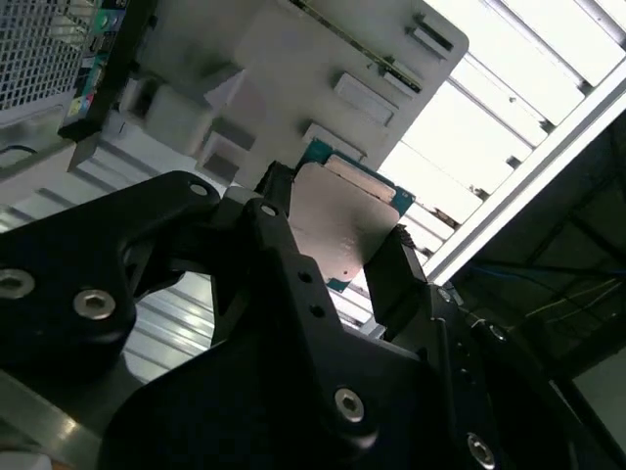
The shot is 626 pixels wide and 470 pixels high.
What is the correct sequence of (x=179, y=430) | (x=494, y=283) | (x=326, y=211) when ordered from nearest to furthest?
(x=179, y=430)
(x=326, y=211)
(x=494, y=283)

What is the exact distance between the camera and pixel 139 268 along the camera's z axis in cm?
9.1

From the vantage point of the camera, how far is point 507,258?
1.265 meters

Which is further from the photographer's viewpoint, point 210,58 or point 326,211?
point 210,58

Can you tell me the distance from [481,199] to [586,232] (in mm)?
1101

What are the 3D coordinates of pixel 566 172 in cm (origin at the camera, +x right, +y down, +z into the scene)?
(75.5, -17.5, 113.4)

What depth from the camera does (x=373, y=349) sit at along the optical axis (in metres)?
0.087

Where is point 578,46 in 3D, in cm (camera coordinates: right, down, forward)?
(21.2, -14.8, 30.5)

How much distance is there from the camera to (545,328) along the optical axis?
1.433 metres

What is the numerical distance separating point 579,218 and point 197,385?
55.83 inches

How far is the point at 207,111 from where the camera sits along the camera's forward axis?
19.9 cm

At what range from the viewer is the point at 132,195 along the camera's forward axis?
9.2cm

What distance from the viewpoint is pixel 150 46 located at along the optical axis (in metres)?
0.303

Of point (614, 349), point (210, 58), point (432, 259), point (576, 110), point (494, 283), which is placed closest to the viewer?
point (210, 58)

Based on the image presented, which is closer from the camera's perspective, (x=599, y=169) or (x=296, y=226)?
(x=296, y=226)

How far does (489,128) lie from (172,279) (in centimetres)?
32.1

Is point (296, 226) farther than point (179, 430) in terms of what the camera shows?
Yes

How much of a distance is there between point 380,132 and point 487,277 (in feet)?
3.723

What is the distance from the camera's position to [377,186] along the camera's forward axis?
14.5cm

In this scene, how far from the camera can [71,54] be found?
0.249m

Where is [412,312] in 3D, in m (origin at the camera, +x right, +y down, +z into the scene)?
(0.032, 0.025, 0.122)

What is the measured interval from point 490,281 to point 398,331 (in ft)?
4.371

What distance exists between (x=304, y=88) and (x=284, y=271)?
26.3 centimetres
